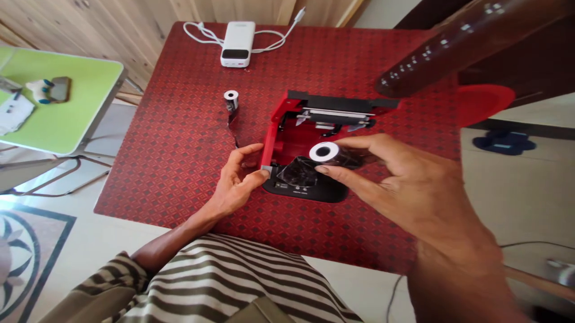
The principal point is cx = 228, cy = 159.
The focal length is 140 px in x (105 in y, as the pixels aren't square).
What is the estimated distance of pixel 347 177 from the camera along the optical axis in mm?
161

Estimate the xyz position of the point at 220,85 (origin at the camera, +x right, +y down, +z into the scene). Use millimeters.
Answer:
(-20, -249, 365)

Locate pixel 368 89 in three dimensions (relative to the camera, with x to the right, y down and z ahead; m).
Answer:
(0.328, -0.220, 0.339)

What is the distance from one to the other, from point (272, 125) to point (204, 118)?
0.582 ft

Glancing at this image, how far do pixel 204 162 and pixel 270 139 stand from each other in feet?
0.531

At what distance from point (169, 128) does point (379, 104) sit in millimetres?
363

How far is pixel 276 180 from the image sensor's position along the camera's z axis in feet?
0.684

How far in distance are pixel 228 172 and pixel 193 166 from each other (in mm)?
131

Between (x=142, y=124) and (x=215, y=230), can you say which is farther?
(x=142, y=124)

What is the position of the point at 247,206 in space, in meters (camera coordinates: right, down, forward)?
(0.039, 0.126, 0.298)

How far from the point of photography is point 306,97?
164mm

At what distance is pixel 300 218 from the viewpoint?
0.286 meters

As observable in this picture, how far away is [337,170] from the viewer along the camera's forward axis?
0.168 metres

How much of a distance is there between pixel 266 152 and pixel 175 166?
0.209m

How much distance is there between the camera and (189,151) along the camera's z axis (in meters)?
0.332

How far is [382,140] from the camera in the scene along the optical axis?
5.25 inches

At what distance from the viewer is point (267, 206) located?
0.963 feet

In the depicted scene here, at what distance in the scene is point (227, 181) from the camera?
217 mm

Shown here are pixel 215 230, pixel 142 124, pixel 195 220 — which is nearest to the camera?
pixel 195 220

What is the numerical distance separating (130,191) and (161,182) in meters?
0.076

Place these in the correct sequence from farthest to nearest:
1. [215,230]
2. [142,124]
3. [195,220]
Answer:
[142,124] > [215,230] > [195,220]
